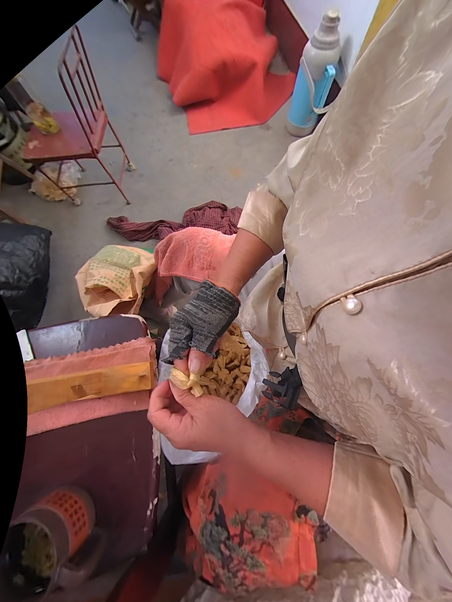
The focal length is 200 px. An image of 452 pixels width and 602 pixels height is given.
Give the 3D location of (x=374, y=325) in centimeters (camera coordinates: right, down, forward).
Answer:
(9.9, 1.7, 13.6)

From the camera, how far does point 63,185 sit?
102.1 centimetres

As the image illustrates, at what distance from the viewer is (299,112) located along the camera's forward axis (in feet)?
3.109

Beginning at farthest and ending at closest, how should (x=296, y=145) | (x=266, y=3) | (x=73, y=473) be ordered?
(x=266, y=3) → (x=73, y=473) → (x=296, y=145)

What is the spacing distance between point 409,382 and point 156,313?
77.4cm

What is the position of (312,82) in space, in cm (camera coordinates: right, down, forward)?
(35.7, -90.2, 84.5)

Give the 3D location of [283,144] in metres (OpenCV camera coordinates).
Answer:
(0.315, -0.854, 1.116)

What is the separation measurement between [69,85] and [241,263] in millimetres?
908

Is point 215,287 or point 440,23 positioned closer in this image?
point 440,23

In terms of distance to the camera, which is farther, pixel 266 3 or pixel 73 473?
pixel 266 3

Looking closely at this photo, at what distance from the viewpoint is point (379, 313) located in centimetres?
13.7

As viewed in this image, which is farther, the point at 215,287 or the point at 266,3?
the point at 266,3

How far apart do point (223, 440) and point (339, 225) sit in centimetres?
24.1

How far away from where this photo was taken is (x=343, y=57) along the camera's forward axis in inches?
32.63

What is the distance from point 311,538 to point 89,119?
1.332 meters

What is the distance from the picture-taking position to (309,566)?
265 millimetres

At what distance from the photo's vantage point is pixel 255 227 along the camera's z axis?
0.305 m

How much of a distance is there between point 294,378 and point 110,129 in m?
1.246

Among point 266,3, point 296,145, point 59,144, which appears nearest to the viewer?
point 296,145

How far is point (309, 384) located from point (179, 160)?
1.210 meters

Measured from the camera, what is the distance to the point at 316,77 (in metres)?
0.822

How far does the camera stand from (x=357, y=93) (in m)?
0.157

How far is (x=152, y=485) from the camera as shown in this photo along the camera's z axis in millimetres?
329
